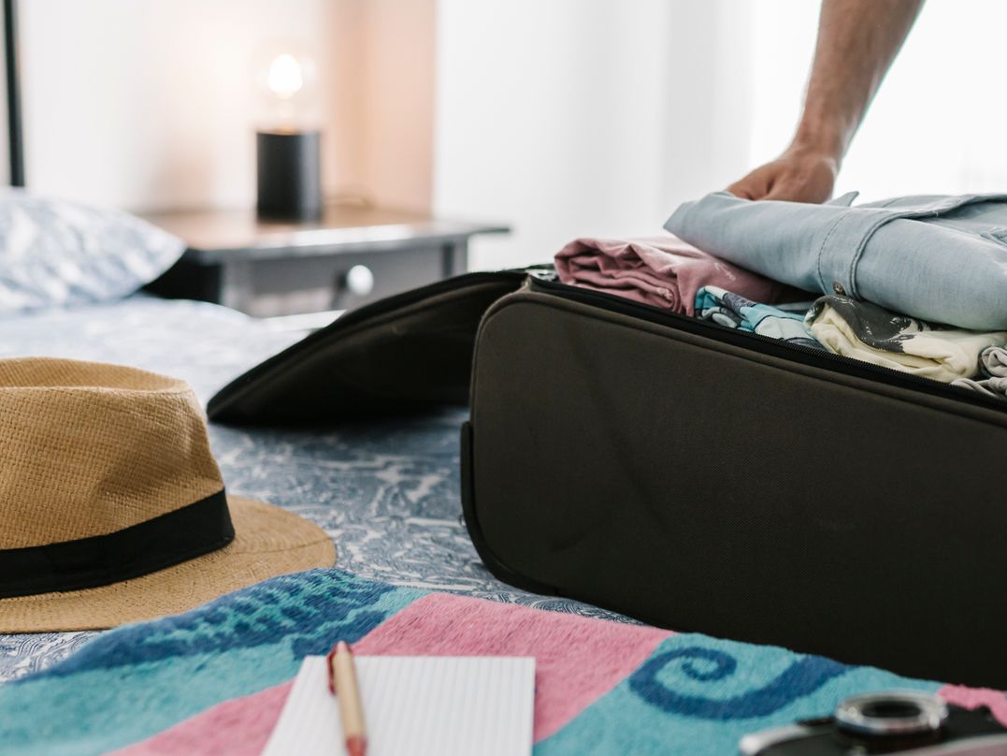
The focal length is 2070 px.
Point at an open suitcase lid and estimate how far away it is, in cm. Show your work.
Position in the image: (372, 361)
Edge pixels: (211, 421), (525, 275)
Apparent span = sqrt((525 - 211)^2 + (421 - 275)^2) = 346 px
Actual span ≈ 25.9 cm
Depth = focal length * actual span / apparent span = 2070 * 25.9 / 346 = 155.0 cm
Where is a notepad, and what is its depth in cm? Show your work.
Position in the image: (409, 722)
Edge pixels: (269, 735), (533, 709)
Apparent span = sqrt((533 - 269)^2 + (735 - 709)^2) = 265 px
Actual span ≈ 12.3 cm
Depth = focal length * actual span / apparent span = 2070 * 12.3 / 265 = 96.1 cm
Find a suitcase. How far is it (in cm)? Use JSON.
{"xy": [864, 496], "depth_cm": 109.3}
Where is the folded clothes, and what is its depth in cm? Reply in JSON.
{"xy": [939, 254], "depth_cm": 116.0}
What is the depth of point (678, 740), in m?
0.960
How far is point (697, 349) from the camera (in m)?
1.168
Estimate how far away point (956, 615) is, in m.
1.072
